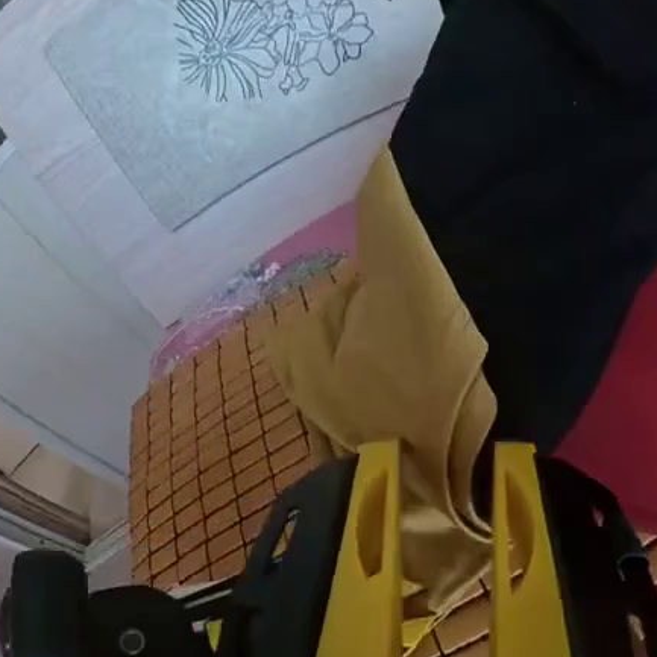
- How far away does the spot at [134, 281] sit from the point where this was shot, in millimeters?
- 655 millimeters
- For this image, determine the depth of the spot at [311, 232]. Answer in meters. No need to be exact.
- 0.57 meters
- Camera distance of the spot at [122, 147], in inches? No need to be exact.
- 22 inches
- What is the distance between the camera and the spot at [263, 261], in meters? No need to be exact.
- 0.59 meters
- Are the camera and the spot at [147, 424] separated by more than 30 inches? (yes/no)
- no
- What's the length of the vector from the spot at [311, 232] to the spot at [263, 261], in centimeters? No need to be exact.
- 8 centimeters
